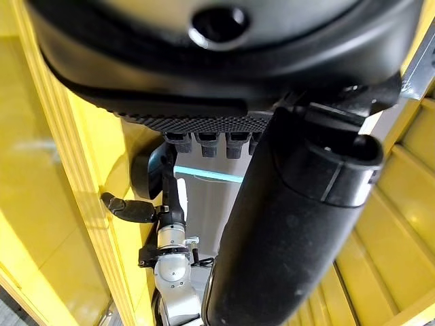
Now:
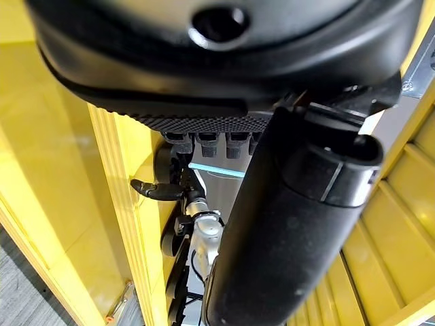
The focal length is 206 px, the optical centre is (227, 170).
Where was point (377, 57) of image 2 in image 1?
on the gripper
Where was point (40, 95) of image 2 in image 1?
[4, 98]
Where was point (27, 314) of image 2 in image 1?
out of view
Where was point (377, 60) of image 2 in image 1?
on the gripper
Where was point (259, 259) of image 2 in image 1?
on the gripper
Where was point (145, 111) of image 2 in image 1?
on the gripper
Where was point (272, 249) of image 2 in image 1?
on the gripper
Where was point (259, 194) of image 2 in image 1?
on the gripper
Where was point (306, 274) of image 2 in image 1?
on the gripper
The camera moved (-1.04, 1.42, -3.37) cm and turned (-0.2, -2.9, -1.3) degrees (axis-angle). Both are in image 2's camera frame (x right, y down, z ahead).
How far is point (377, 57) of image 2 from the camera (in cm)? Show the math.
In image 1: it moves with the camera, so can't triangulate
Depth ~ 4.3 cm
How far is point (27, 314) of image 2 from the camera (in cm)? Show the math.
In image 1: out of view, so can't triangulate
Depth ~ 77.4 cm
